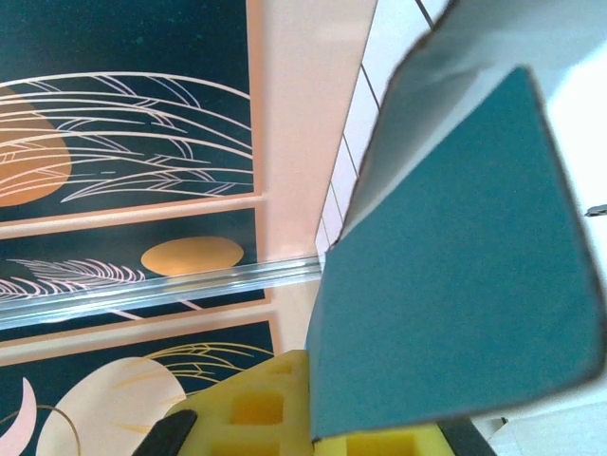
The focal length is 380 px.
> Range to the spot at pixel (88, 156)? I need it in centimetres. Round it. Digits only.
41
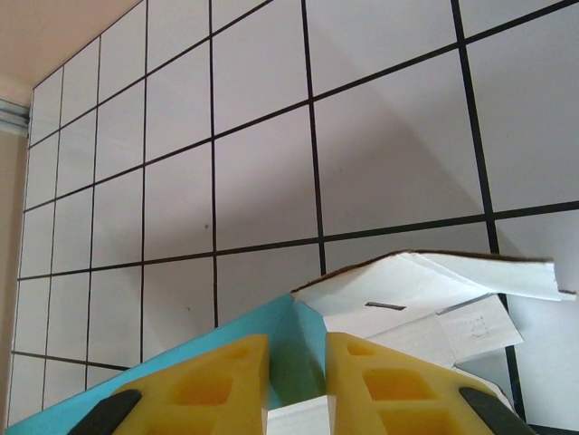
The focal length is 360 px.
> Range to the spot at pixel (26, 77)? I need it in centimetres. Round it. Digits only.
53
